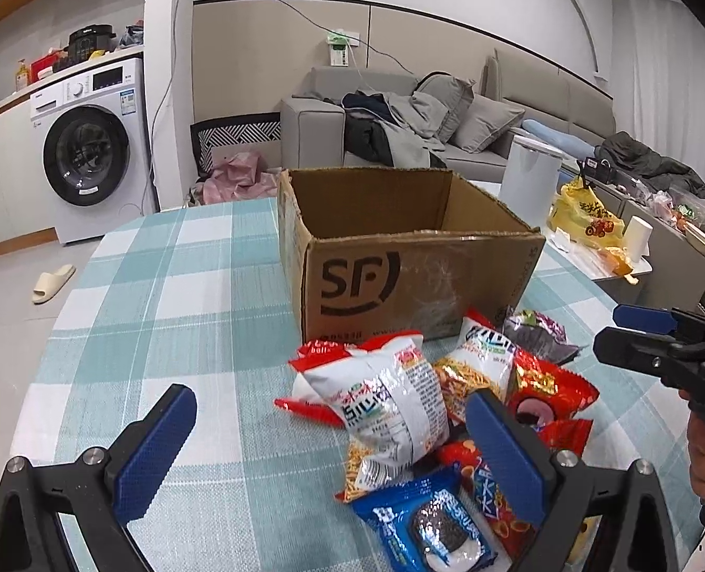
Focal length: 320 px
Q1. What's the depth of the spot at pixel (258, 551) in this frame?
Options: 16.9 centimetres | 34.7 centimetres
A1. 16.9 centimetres

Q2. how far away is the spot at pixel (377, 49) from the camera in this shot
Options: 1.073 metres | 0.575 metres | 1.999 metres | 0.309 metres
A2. 1.999 metres

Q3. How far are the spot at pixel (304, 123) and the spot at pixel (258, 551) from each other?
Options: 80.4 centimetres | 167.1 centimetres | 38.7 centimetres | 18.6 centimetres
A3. 167.1 centimetres

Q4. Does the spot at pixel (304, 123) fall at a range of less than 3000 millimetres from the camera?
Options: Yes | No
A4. Yes

